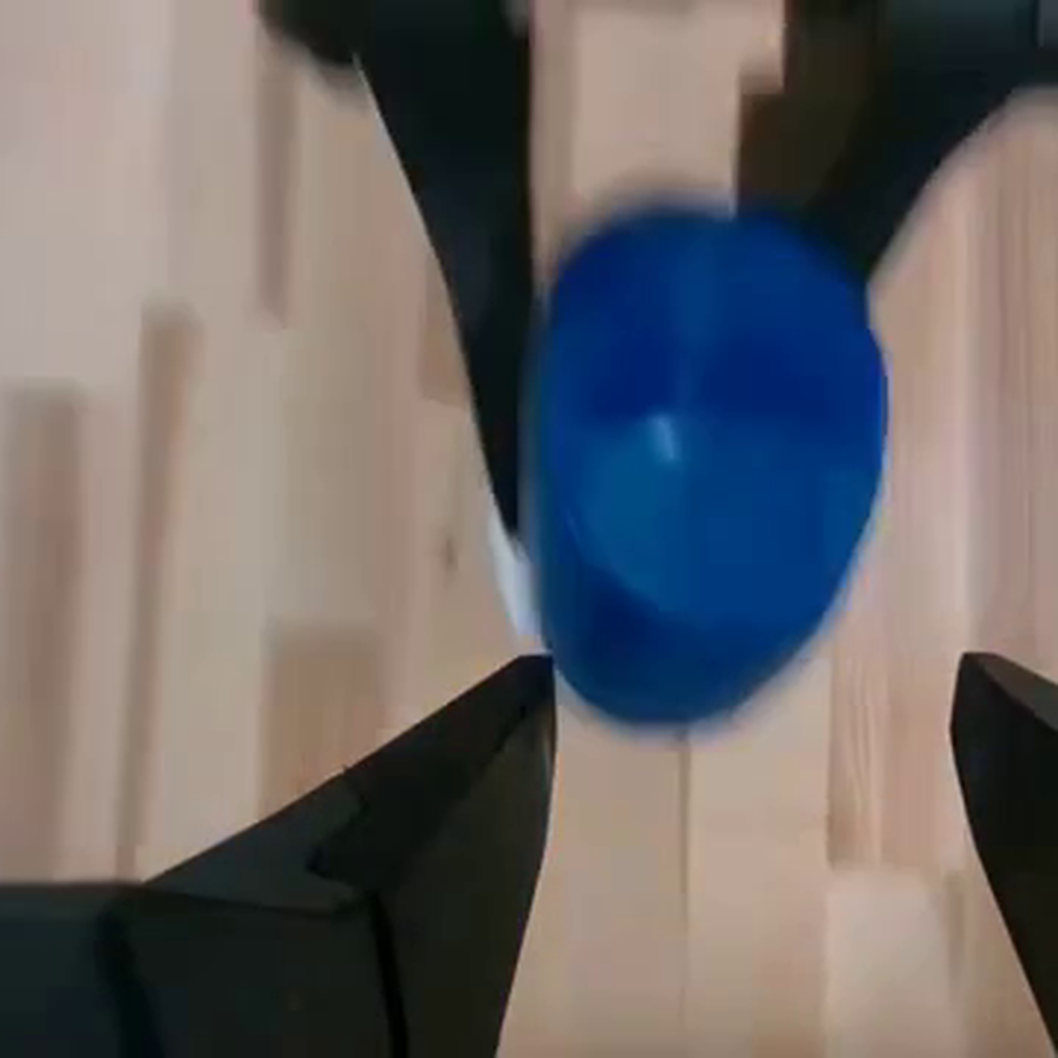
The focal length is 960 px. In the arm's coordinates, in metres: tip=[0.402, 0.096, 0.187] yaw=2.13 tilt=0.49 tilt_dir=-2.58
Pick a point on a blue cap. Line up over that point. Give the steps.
Blue cap: pixel (703, 456)
Spot straight below the gripper: (708, 670)
Offset right in the image ≈ -0.007 m
Offset up in the image ≈ 0.026 m
Image right, in the arm's axes = (cos(yaw), sin(yaw)) = (cos(2.13), sin(2.13)) = (-0.531, 0.848)
Image up, in the arm's axes = (-sin(yaw), cos(yaw)) = (-0.848, -0.531)
Move = offset right · image right + offset up · image up = -0.007 · (-0.531, 0.848) + 0.026 · (-0.848, -0.531) = (-0.018, -0.020) m
New position = tip + move = (0.402, 0.096) + (-0.018, -0.020) = (0.384, 0.076) m
Length of the move = √((-0.018)² + (-0.020)²) = 0.027 m
Lined up before moving (within 0.02 m)? 0.027 ≥ 0.02, so no
